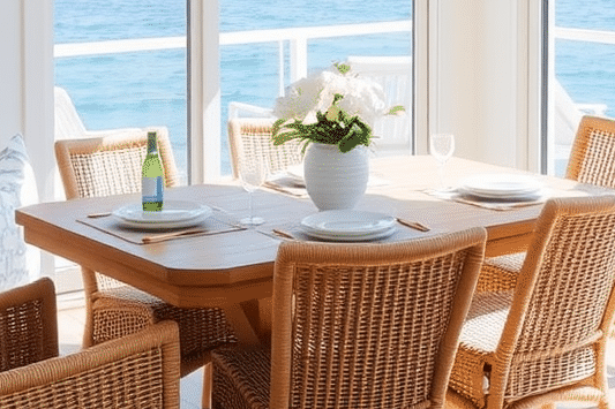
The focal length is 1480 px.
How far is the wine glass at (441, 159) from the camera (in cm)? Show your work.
Opposite edges: (440, 132), (440, 190)
Real span ≈ 16.6 cm
Span in pixels = 190 - 132 = 58 px
Distance = focal length * real span / span in pixels = 1480 * 16.6 / 58 = 423.6 cm
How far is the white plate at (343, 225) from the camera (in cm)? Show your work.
Opposite edges: (301, 225), (397, 225)
Real span ≈ 23.5 cm
Span in pixels = 397 - 301 = 96 px
Distance = focal length * real span / span in pixels = 1480 * 23.5 / 96 = 362.3 cm
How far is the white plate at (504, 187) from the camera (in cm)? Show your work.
Opposite edges: (453, 189), (544, 189)
Real span ≈ 25.5 cm
Span in pixels = 544 - 453 = 91 px
Distance = focal length * real span / span in pixels = 1480 * 25.5 / 91 = 414.7 cm
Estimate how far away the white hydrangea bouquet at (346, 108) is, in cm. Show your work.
Opposite edges: (274, 108), (403, 108)
Real span ≈ 34.3 cm
Span in pixels = 403 - 274 = 129 px
Distance = focal length * real span / span in pixels = 1480 * 34.3 / 129 = 393.5 cm
